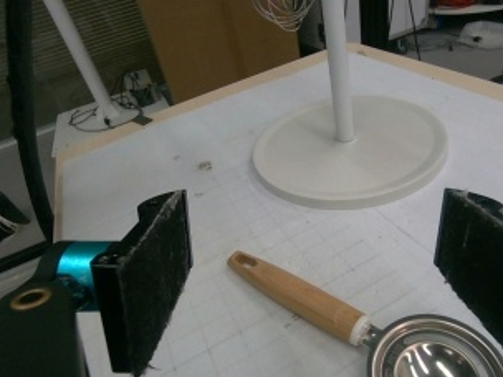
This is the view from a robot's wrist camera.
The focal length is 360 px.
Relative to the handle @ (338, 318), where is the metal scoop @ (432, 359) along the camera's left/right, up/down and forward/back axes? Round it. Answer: Right 2 in, then down 1 in, then back 1 in
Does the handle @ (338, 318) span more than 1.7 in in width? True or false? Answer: False
